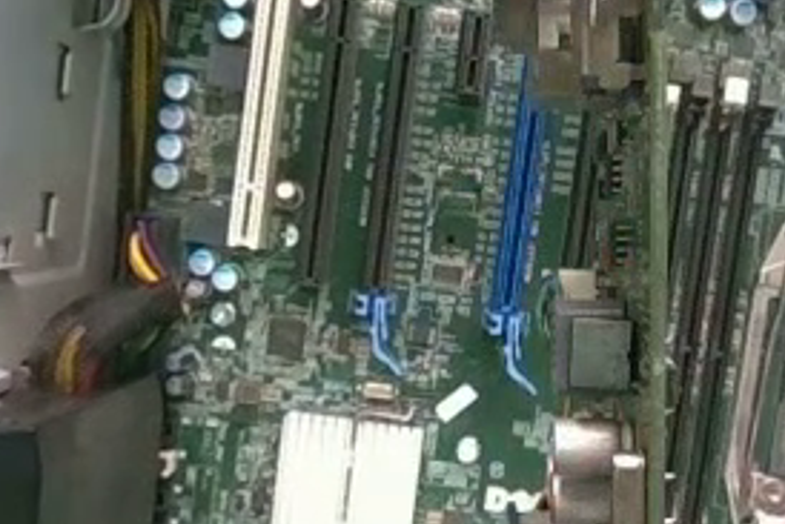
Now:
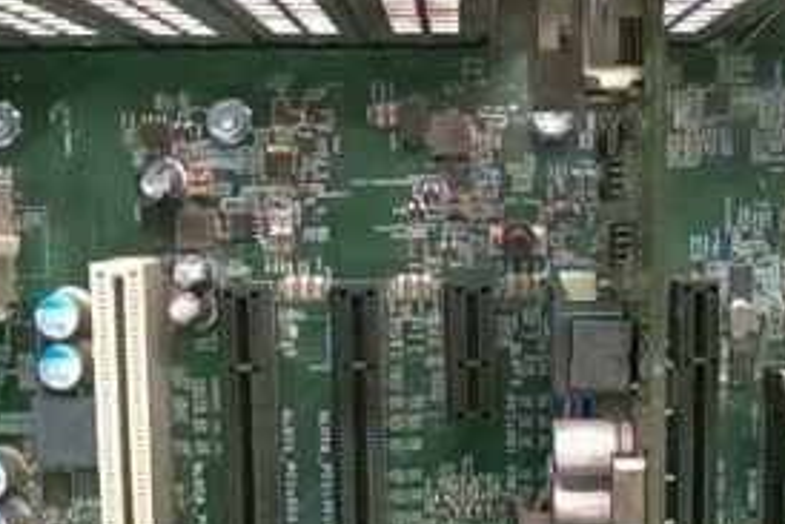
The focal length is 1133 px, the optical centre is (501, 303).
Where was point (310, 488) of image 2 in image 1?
[365, 128]
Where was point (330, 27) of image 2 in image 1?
out of view
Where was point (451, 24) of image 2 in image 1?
out of view
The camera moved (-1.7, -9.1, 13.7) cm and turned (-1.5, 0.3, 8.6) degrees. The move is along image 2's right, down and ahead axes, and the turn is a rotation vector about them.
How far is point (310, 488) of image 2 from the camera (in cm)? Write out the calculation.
Match in image 1: (365, 128)
Lens distortion: small
With the camera's turn undone = (365, 128) rotated by (1.5, -0.3, -8.6) degrees = (331, 120)
Shift in y = 120 - 488 = -368 px
Pixels from centre = 120 - 303 = -183 px
Depth = (focal length * move down - pixels from centre * move ahead) / shift = (1133 * (-9.1) - (-183) * 13.7) / (-368) = (-10310.3 - (-2507.1)) / (-368) = -7803.2 / (-368) = 21.2 cm
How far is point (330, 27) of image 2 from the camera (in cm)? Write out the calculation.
Match in image 1: out of view, so can't triangulate
Estimated depth ~ 18.4 cm
